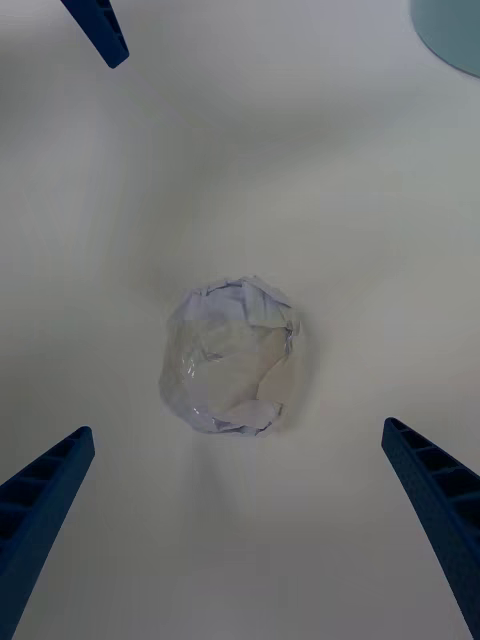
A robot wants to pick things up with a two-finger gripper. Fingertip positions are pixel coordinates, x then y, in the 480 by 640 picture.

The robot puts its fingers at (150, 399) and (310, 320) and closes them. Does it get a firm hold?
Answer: Yes

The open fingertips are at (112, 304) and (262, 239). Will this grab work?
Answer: No

